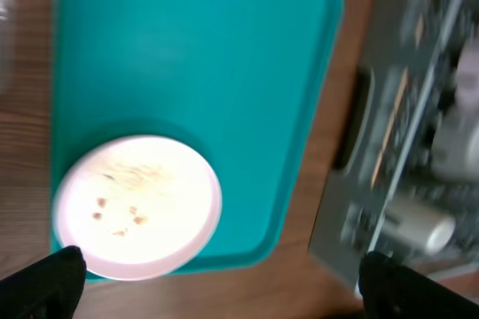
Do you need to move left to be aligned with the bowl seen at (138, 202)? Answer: yes
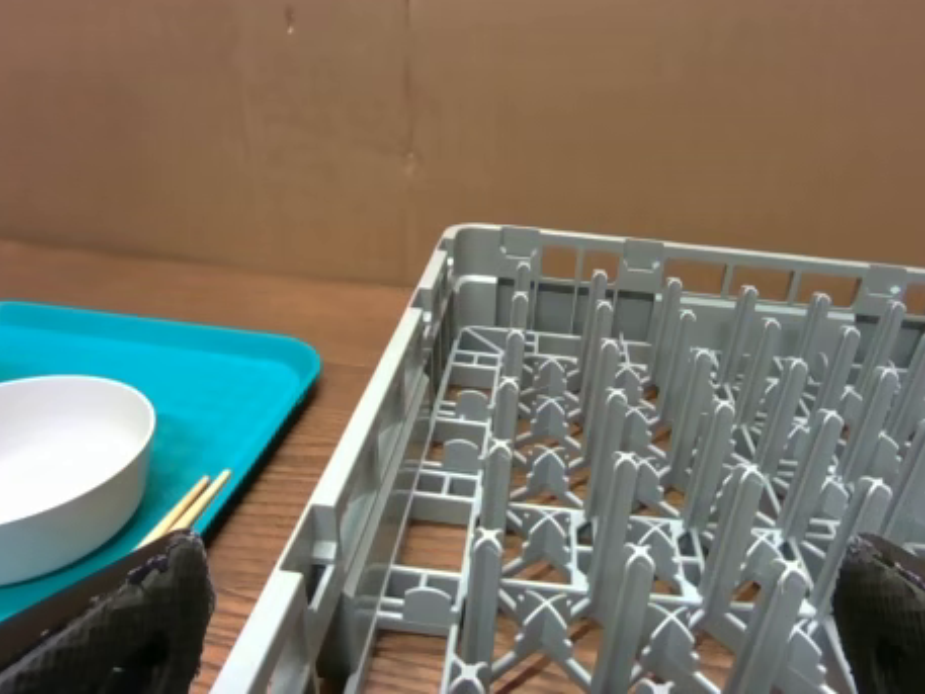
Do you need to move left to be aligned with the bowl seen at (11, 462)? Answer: yes
